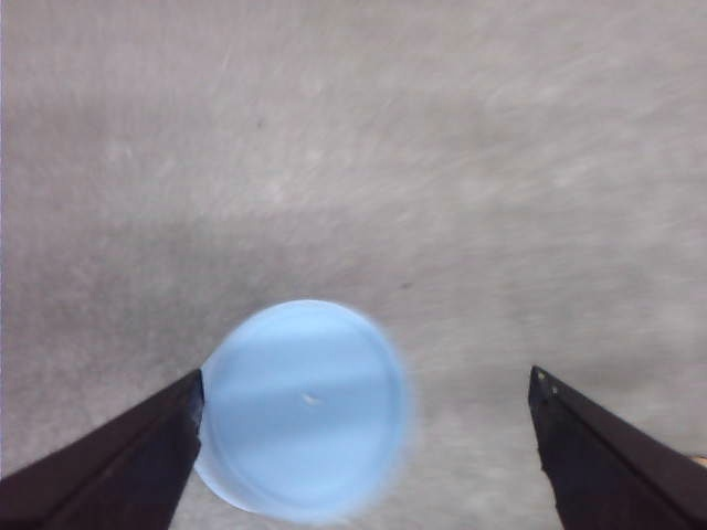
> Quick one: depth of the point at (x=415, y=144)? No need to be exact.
12 inches
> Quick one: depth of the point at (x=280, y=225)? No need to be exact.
10 inches
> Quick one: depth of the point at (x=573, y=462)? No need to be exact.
4 inches
